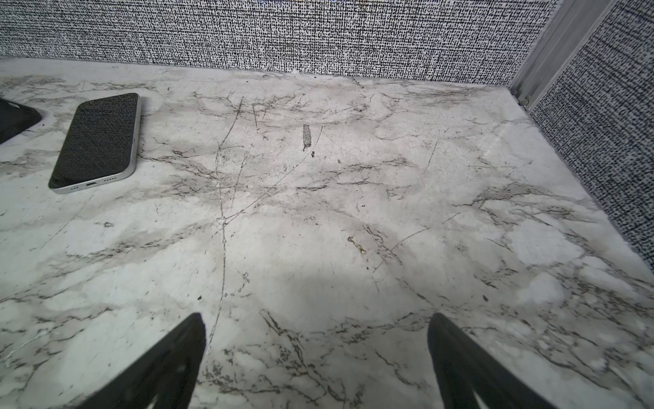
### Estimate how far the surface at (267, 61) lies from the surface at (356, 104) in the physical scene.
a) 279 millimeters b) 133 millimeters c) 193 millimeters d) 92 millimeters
c

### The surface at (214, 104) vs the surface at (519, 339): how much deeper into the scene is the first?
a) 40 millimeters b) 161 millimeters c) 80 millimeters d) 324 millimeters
b

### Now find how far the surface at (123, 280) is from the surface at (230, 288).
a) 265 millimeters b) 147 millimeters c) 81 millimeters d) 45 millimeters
c

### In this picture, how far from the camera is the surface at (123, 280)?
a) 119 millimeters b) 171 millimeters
b

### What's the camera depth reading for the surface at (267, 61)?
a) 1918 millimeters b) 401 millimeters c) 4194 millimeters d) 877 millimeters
b

